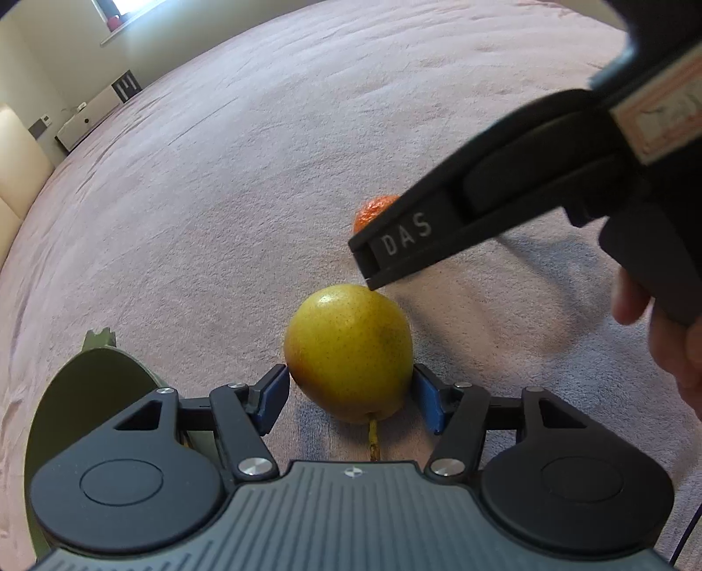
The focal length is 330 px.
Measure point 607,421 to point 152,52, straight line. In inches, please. 93.9 in
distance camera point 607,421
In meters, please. 0.125 m
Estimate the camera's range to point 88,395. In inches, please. 6.3 in
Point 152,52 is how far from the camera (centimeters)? 130.6 cm
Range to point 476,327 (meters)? 0.175 m
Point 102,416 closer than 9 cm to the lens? no
